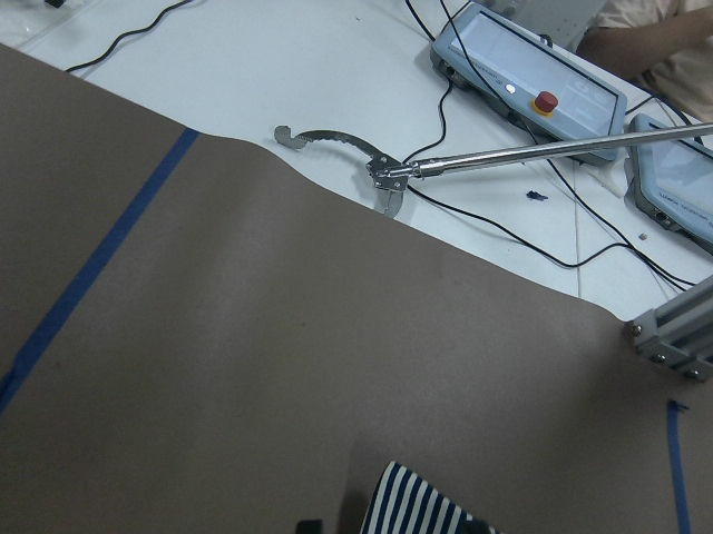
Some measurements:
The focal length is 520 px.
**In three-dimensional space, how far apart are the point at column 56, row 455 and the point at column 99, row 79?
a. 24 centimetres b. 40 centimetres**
b.

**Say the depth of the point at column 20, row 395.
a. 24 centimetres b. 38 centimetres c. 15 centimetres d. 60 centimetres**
a.

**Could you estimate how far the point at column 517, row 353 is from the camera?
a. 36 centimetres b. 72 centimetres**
a.

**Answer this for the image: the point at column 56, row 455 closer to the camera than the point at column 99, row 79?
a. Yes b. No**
a.

